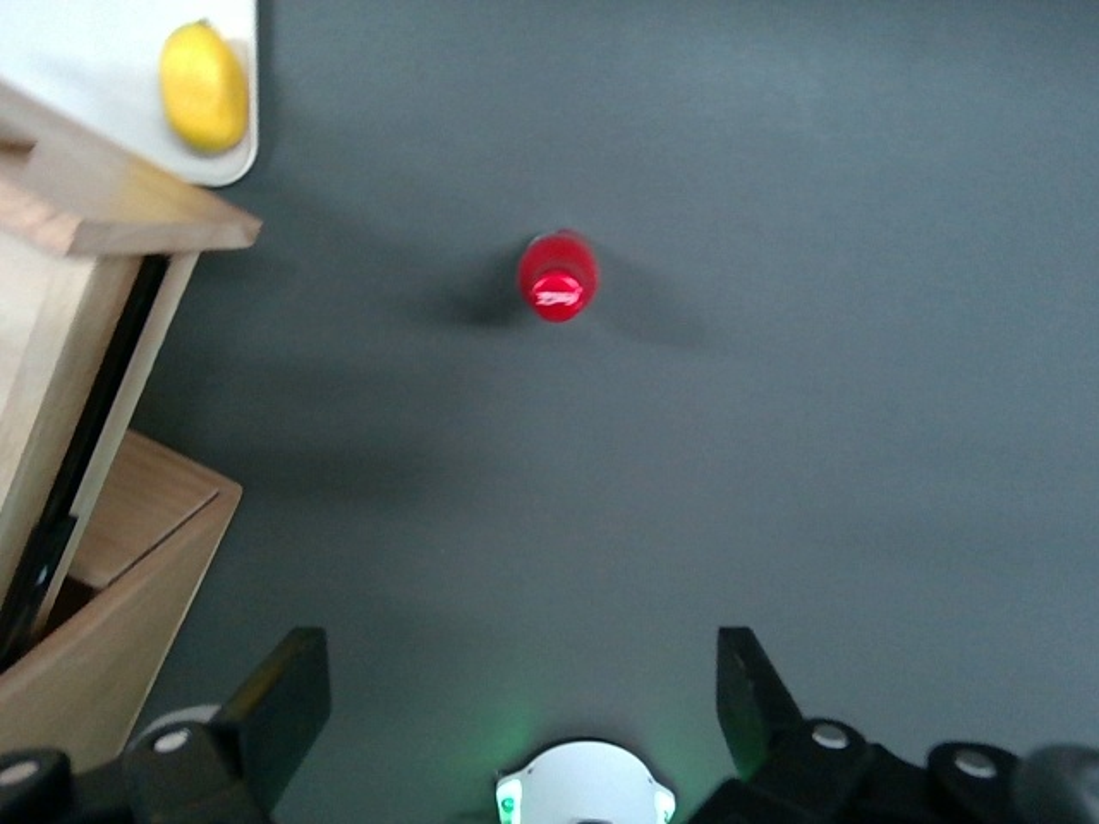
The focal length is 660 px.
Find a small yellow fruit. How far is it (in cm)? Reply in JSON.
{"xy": [203, 86], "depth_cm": 44.6}
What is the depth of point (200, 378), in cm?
56.4
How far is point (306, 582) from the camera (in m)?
0.632
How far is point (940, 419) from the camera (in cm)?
58.4
